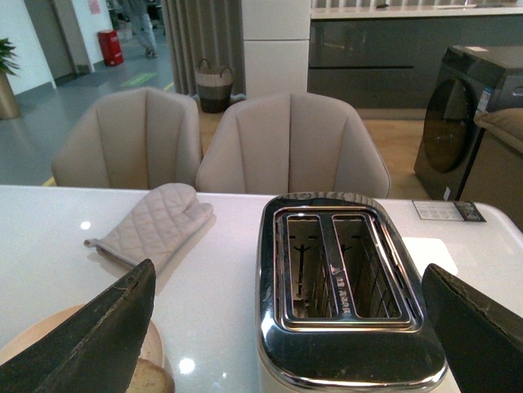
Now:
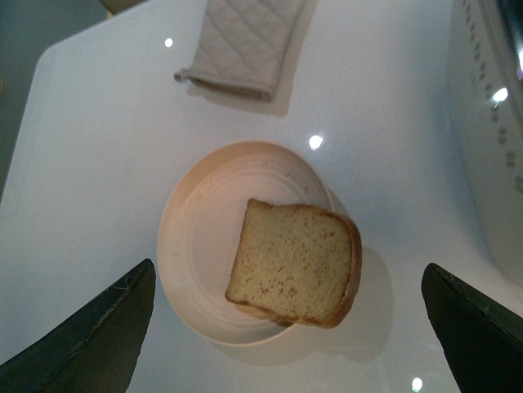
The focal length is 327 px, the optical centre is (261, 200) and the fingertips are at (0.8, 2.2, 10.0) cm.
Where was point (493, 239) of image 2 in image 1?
out of view
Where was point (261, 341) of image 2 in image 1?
out of view
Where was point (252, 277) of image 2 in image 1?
out of view
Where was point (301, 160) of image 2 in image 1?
[153, 326]
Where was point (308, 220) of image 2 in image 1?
[139, 371]
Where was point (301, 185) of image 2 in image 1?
[146, 348]
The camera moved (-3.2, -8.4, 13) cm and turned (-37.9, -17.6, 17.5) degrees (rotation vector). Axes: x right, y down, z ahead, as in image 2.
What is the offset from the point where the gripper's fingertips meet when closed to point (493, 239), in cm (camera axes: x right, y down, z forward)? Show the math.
Same point in image 1: out of view, so can't triangulate
Estimated depth ≈ 25.9 cm
Right of the camera ≈ 18.6 cm
Down from the camera ≈ 3.1 cm
From the fingertips = (right, down, depth) - fingertips = (18.6, 3.1, 25.9) - (0.8, 2.2, 10.0) = (17.8, 0.9, 15.9) cm
Would closing now pinch that exact spot? no
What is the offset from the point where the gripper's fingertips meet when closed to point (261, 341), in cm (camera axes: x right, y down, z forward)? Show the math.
Same point in image 1: out of view, so can't triangulate
Estimated depth ≈ 31.5 cm
Right of the camera = (x - centre x) · depth / focal length = (261 - 261) · 31.5 / 327 = 0.0 cm
Down from the camera = (y - centre y) · depth / focal length = (341 - 200) · 31.5 / 327 = 13.6 cm
From the fingertips = (right, down, depth) - fingertips = (0.0, 13.6, 31.5) - (0.8, 2.2, 10.0) = (-0.8, 11.4, 21.5) cm
Would closing now pinch that exact spot? no
